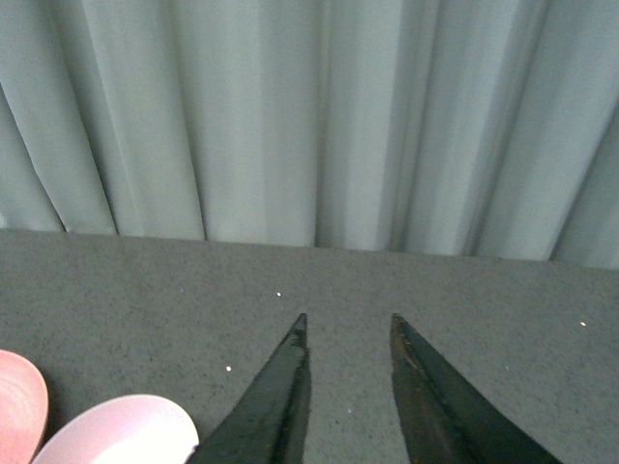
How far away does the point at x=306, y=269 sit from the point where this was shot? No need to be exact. It's about 54 cm away.
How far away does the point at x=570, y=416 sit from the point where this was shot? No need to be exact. It's about 36 cm away.
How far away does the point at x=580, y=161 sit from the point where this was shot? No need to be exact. It's about 49 cm away.
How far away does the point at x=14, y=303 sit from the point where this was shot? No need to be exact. It's about 48 cm away.
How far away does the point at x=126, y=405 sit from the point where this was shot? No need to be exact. It's about 32 cm away.
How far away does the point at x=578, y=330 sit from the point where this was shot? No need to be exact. It's about 45 cm away.
